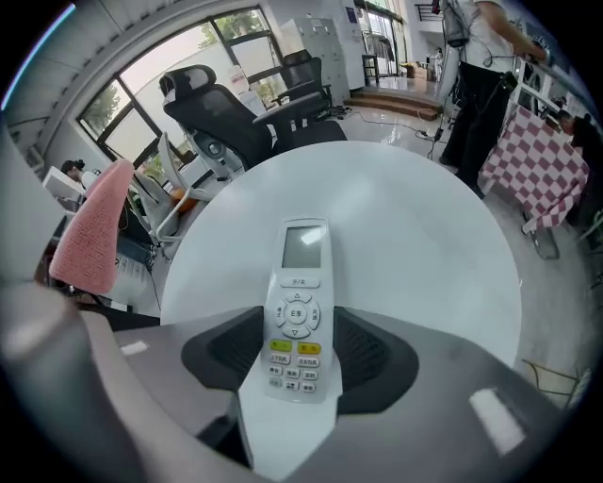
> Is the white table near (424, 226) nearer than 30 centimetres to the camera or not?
Yes
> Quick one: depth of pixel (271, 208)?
Approx. 20.3 centimetres
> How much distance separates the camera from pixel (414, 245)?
Approx. 11.8 centimetres
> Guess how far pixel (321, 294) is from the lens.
Approx. 9.5 centimetres
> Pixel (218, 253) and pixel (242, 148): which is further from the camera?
Pixel (242, 148)
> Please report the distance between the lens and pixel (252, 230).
Approx. 19.1 centimetres
